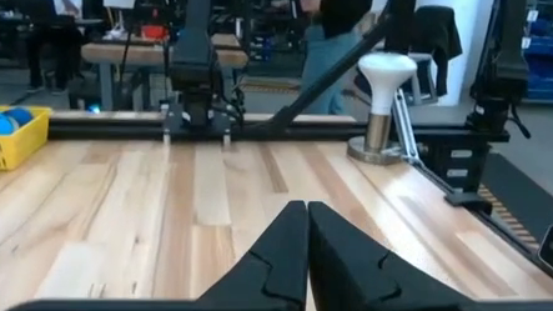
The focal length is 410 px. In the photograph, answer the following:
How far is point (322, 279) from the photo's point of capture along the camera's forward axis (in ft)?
0.28

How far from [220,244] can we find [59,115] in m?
0.56

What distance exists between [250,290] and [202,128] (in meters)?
0.69

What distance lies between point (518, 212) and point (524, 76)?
1.83 metres

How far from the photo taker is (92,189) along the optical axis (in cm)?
53.5

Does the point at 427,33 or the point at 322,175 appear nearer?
the point at 322,175

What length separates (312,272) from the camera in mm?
92

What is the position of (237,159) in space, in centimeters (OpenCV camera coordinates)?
(-6.4, 0.6, 66.5)

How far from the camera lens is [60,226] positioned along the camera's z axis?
0.45m

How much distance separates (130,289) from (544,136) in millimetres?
4313

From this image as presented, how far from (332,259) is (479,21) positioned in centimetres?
423.1

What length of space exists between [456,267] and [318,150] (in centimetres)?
34.9

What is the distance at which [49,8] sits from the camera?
3.50 meters

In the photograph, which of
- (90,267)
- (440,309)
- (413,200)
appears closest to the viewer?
(440,309)

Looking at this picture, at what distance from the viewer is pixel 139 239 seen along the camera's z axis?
434mm

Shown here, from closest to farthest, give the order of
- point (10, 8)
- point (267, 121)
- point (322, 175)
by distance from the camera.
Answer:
point (322, 175) < point (267, 121) < point (10, 8)

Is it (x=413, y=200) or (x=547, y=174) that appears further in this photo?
(x=547, y=174)

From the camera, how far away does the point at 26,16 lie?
3.50 meters

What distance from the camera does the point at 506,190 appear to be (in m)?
2.61

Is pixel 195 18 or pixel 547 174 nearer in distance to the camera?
pixel 195 18

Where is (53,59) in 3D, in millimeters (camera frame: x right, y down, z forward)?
(-2159, -930, 3833)

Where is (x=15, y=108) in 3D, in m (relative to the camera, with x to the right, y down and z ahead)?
(-0.420, -0.077, 0.639)

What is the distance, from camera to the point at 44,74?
393.8 cm
